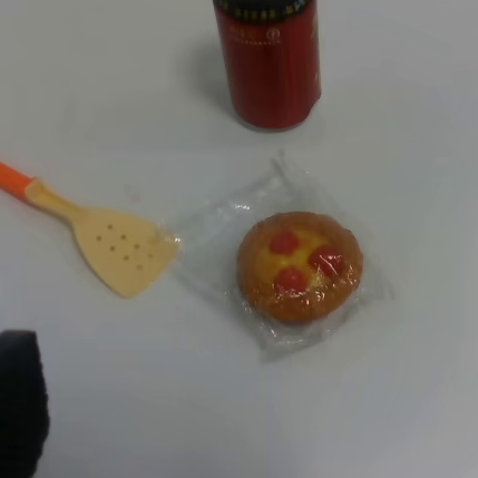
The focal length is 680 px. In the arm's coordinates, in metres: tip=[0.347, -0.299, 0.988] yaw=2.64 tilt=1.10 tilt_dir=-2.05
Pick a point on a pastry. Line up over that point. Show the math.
Pastry: at (300, 266)
Where the gripper would land: below the picture
Offset right in the picture ≈ -0.011 m
Offset up in the picture ≈ 0.171 m
Picture right, in the arm's axes = (cos(yaw), sin(yaw)) = (cos(2.64), sin(2.64)) = (-0.877, 0.481)
Picture up, in the arm's axes = (-sin(yaw), cos(yaw)) = (-0.481, -0.877)
Move = offset right * picture right + offset up * picture up = -0.011 * (-0.877, 0.481) + 0.171 * (-0.481, -0.877) = (-0.073, -0.155) m
New position = tip + move = (0.347, -0.299) + (-0.073, -0.155) = (0.274, -0.454) m
Length of the move = sqrt((-0.073)^2 + (-0.155)^2) = 0.171 m
Lined up before the move (within 0.02 m)? 0.171 >= 0.02, so no
